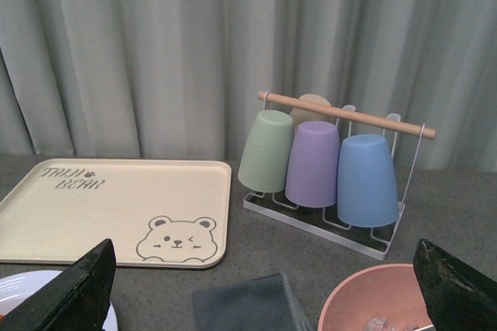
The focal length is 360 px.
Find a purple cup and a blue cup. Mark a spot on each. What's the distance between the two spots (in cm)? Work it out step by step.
Purple cup: at (311, 180), depth: about 49.3 cm
Blue cup: at (367, 203), depth: about 45.5 cm
Offset in the image plane: about 6.9 cm
Depth offset = 49.3 - 45.5 = 3.8 cm
Total distance = sqrt(offset in the image plane^2 + depth offset^2) = sqrt(6.9^2 + 3.8^2) = 7.9 cm
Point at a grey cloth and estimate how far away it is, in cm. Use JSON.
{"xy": [254, 330], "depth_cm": 39.9}
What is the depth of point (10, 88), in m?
0.704
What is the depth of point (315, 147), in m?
0.480
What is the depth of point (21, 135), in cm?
75.5
